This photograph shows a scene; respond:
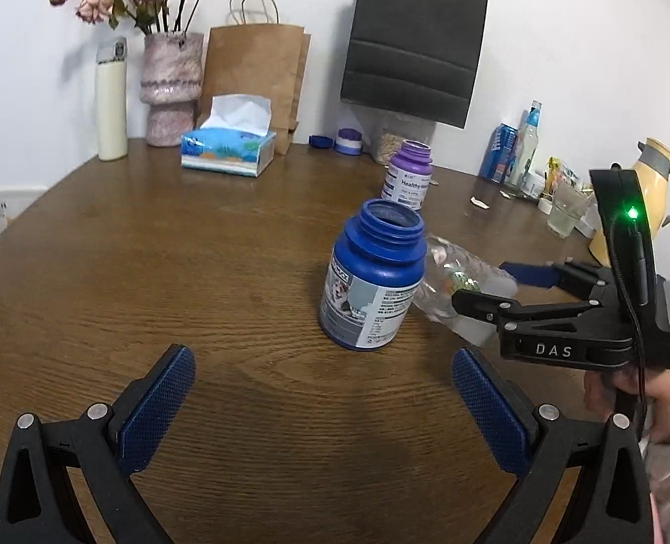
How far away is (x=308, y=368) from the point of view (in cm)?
20.1

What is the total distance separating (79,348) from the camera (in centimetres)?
16.0

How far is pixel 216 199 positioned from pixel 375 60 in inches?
14.80

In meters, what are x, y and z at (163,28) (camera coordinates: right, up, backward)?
(-0.319, 0.456, -0.365)

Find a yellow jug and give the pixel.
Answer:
[656, 191]

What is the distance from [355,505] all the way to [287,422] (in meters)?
0.066

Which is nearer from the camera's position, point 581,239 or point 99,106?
point 99,106

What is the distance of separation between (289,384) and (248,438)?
47mm

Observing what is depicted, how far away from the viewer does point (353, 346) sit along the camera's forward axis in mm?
216

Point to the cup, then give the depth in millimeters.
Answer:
(458,285), 222 millimeters

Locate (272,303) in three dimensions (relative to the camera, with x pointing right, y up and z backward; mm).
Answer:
(-50, -25, -242)

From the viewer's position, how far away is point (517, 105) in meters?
0.616

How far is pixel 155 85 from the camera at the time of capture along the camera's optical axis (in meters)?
0.416

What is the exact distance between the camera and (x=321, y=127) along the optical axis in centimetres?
63.3

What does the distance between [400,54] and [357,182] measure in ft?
0.862

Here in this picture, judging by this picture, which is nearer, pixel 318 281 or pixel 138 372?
pixel 138 372

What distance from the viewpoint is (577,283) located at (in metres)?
0.181

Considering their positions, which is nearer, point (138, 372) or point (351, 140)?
point (138, 372)

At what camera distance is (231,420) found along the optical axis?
0.159m
